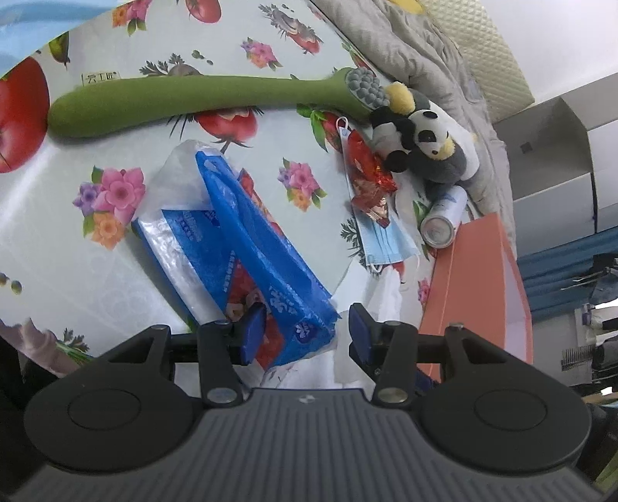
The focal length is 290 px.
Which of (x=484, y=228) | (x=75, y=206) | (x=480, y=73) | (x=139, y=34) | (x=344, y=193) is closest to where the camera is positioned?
(x=75, y=206)

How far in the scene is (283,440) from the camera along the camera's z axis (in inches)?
1.82

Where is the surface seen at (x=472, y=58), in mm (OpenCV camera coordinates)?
(1076, -1204, 1374)

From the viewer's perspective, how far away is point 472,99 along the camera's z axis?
37.05 inches

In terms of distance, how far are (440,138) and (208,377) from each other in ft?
1.18

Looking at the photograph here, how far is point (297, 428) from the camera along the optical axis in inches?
1.95

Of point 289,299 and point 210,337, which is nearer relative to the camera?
point 210,337

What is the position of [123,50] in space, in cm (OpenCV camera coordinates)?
(-14.8, -15.5, 15.7)

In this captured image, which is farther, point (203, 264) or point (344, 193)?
point (344, 193)

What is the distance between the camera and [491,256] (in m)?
0.36

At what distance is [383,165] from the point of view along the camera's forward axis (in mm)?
370

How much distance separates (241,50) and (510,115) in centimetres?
215.3

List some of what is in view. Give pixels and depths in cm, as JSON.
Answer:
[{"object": "flowered tablecloth", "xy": [116, 278], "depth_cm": 14.3}]

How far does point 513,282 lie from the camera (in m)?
0.49

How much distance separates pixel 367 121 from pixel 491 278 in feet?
0.93

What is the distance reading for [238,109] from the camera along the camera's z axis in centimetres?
24.6

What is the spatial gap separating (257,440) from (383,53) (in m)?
0.67

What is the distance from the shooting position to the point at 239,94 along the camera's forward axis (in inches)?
8.92
